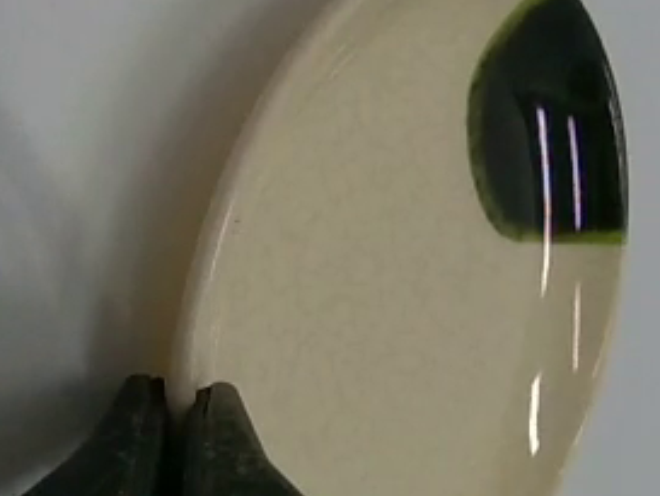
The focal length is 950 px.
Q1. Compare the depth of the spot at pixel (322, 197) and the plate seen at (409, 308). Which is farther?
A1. The plate seen at (409, 308), it's more distant.

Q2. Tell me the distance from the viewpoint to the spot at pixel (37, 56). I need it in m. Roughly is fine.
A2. 0.12 m or so.

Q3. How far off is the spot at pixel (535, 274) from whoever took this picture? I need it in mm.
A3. It's about 231 mm away.

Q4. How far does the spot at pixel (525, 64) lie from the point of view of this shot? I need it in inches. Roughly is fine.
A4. Depth: 8 in.

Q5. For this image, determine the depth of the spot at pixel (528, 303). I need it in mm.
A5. Looks like 231 mm.

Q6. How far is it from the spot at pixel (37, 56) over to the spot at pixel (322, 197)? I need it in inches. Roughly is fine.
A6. Looks like 2 in.

